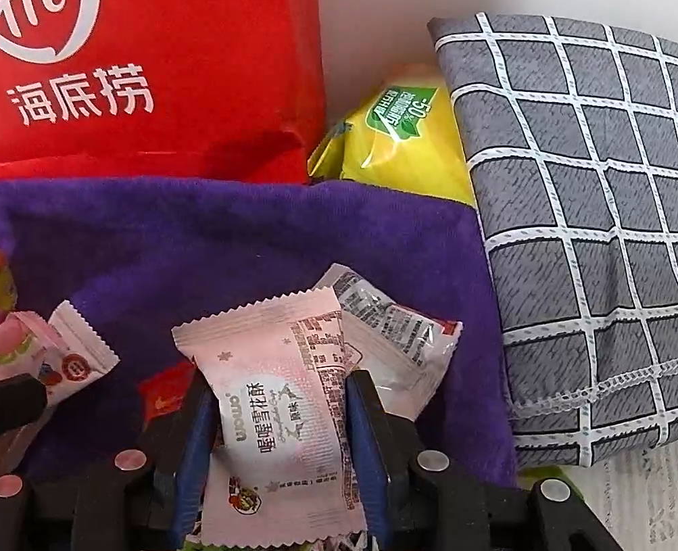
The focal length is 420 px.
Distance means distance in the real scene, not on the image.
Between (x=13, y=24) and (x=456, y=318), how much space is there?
239 mm

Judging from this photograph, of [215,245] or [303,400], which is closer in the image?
[303,400]

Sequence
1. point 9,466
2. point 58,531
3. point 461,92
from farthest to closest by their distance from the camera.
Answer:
point 461,92 > point 9,466 > point 58,531

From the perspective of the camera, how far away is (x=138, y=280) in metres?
0.20

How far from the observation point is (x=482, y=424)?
0.13m

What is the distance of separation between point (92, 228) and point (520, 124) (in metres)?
0.24

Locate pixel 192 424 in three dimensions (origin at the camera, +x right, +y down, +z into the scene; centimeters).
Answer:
(-3.3, 3.5, 8.7)

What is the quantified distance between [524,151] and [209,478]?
180 millimetres

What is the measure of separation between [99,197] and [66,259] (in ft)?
0.14

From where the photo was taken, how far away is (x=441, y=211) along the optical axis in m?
0.18

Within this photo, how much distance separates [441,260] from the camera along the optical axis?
177 millimetres

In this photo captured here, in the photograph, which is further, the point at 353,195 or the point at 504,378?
the point at 353,195

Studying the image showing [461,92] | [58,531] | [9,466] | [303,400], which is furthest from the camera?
[461,92]

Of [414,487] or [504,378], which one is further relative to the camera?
[504,378]

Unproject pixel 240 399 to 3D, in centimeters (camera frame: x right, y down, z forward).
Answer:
(-2.5, 3.2, 10.3)

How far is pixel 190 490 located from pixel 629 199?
8.78 inches

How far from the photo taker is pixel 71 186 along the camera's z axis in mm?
200

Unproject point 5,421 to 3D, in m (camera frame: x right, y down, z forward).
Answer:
(-0.108, 0.049, 0.099)

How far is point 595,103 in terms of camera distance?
0.607 ft

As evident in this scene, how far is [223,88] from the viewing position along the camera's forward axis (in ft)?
0.53

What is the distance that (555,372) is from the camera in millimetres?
140

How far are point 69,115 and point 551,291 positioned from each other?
0.24m

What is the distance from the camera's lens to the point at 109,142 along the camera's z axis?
0.18 m
